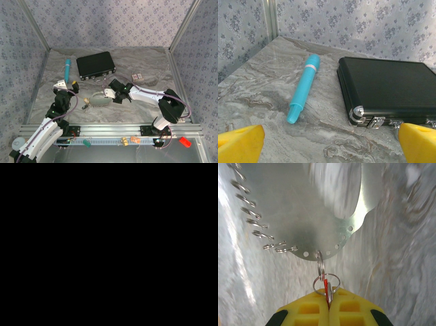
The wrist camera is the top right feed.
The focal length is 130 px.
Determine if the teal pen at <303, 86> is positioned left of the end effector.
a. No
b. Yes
b
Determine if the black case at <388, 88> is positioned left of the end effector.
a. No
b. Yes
a
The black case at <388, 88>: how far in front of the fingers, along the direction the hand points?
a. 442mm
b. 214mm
b
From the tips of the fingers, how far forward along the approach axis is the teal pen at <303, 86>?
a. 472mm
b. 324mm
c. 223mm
c
